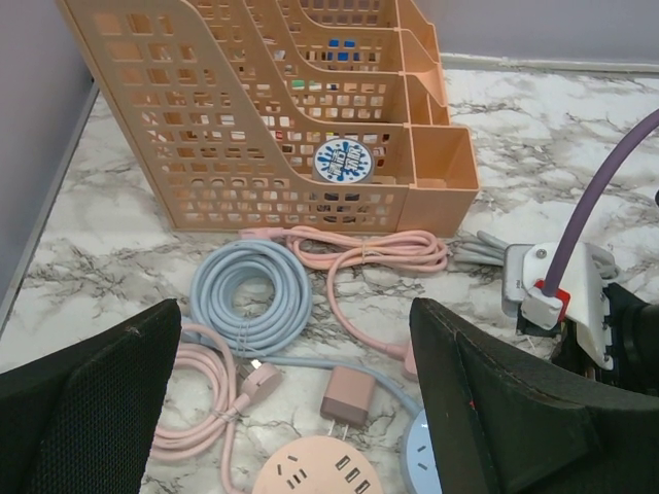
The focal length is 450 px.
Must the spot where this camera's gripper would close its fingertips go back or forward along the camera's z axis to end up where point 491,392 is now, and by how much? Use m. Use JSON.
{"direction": "back", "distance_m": 0.063}

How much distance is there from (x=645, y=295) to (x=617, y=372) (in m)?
0.27

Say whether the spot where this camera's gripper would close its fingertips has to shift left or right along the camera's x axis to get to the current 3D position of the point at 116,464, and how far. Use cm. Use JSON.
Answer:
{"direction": "left", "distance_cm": 3.6}

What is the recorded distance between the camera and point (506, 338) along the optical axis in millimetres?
452

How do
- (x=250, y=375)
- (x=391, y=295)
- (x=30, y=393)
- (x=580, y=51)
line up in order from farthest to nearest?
(x=580, y=51) → (x=391, y=295) → (x=250, y=375) → (x=30, y=393)

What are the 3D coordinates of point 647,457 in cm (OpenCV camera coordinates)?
(3.6, 2.4, 5.1)

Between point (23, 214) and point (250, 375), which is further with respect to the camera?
point (23, 214)

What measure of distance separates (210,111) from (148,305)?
219 millimetres

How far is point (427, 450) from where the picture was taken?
37.2 cm

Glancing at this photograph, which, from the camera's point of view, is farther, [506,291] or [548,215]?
[548,215]

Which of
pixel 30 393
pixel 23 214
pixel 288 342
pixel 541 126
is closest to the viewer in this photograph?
pixel 30 393

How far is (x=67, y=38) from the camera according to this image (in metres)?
0.60

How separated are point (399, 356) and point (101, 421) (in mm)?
362

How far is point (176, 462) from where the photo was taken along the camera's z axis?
38.5 centimetres

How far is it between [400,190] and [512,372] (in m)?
0.36

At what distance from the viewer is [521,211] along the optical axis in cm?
53.0

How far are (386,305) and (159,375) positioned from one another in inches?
14.06

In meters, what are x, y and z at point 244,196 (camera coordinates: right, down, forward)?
(-0.085, -0.051, 0.443)

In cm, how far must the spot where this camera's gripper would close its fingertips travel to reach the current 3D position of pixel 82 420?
7.6

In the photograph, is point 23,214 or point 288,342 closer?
point 288,342

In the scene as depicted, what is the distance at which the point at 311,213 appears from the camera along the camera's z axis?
47.0 centimetres

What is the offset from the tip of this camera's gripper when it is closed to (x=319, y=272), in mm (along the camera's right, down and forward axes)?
(1, 7, 331)

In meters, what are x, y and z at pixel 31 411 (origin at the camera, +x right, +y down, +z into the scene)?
(-0.047, 0.026, 0.068)

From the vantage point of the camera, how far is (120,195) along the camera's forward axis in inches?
20.55

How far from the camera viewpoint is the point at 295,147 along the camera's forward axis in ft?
1.63

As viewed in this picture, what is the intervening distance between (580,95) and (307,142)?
1.350 ft

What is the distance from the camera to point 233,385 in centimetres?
40.0
